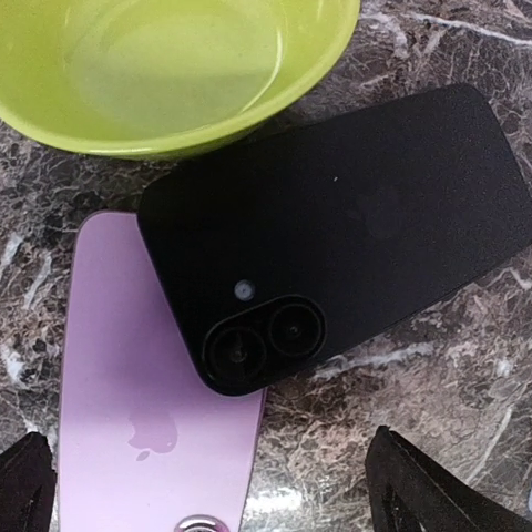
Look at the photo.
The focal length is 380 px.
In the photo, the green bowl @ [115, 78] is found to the left of the gripper.
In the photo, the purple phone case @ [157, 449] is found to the left of the gripper.
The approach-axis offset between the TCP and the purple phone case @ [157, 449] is 1.9 centimeters.
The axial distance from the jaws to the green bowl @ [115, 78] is 7.9 centimeters.
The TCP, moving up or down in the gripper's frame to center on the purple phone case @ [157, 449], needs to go 2.1 centimeters down.
